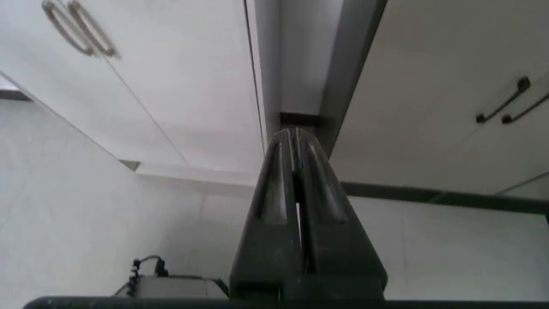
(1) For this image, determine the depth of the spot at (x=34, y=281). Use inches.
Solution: ~39.6 in
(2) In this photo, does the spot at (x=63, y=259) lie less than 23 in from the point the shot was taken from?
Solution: No
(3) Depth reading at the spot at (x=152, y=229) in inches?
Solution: ~42.0 in
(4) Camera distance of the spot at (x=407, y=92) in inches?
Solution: ~20.9 in
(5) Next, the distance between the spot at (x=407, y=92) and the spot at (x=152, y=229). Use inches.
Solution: ~38.8 in
